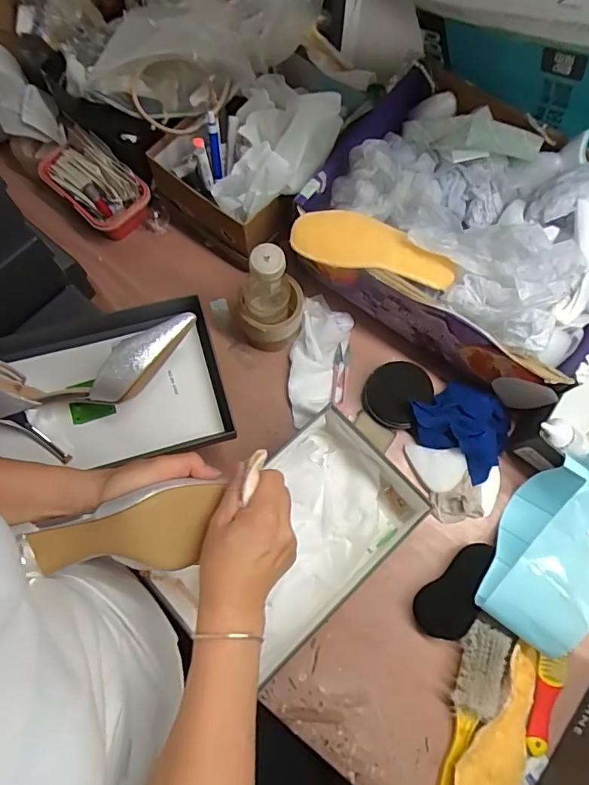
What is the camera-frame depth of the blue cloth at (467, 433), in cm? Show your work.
Edge pixels: (413, 401), (498, 464)
Physical size across the line of sight: about 14.3 cm
Apparent size = sqrt((498 - 413)^2 + (464 - 401)^2) = 106 px
Focal length: about 490 px
Depth = focal length * physical size / apparent size = 490 * 14.3 / 106 = 66.1 cm
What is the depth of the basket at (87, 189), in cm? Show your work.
Edge pixels: (55, 147), (139, 225)
Physical size across the line of sight: about 17.1 cm
Apparent size = sqrt((139 - 55)^2 + (225 - 147)^2) = 115 px
Depth = focal length * physical size / apparent size = 490 * 17.1 / 115 = 72.9 cm
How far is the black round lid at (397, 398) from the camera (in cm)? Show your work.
Edge pixels: (418, 366), (375, 421)
Physical size across the line of sight: about 9.7 cm
Apparent size = sqrt((418 - 375)^2 + (421 - 366)^2) = 70 px
Depth = focal length * physical size / apparent size = 490 * 9.7 / 70 = 67.9 cm
